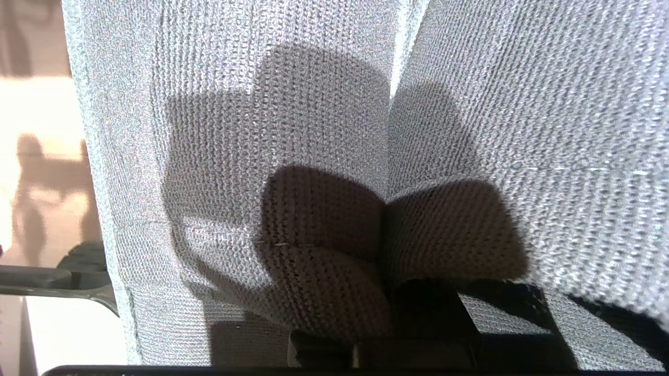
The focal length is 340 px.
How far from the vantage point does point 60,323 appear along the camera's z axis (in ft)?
1.020

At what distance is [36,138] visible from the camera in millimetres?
536

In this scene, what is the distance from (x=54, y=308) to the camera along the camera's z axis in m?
0.309

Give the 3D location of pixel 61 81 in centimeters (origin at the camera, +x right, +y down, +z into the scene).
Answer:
(-43.8, -16.9, 53.2)

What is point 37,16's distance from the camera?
20.71 inches

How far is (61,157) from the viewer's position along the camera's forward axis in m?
0.538

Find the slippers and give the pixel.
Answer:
(292,104)

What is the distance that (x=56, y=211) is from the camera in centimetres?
54.1

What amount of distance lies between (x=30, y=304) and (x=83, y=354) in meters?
0.067

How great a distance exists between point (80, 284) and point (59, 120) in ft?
1.098

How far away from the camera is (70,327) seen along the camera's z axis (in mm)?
312

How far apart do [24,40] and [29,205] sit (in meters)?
0.261

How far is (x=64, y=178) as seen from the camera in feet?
1.769

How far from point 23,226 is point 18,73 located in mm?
244

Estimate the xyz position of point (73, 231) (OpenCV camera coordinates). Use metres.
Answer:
(-0.427, 0.072, 0.543)
